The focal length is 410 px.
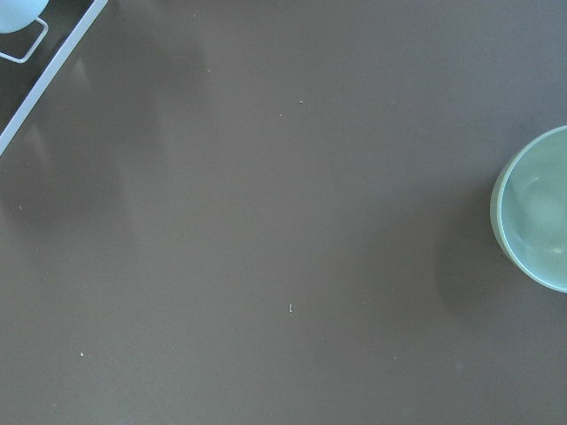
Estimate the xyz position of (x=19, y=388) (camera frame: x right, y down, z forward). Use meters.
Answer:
(-0.259, 0.170, 0.401)

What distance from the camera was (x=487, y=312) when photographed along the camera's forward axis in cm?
38.2

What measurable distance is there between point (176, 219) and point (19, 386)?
228 millimetres

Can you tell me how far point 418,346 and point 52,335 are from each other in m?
0.350

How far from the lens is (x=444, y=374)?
0.386 meters

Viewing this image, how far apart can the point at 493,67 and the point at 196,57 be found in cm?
27.1

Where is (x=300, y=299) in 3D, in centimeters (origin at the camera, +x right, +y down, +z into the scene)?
(1.6, 8.0, 38.8)

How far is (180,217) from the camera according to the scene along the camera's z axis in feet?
1.276

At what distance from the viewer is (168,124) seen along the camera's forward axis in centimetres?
38.6

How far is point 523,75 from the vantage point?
37.3 centimetres

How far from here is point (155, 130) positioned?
386 millimetres

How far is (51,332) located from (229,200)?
8.47 inches

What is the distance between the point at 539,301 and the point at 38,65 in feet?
1.689

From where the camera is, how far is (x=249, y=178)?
1.263 feet

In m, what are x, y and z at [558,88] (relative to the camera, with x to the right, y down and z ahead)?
(0.249, -0.115, 0.372)

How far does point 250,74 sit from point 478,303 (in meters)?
0.300

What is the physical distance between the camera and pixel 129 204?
390 mm

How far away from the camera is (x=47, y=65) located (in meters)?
0.384
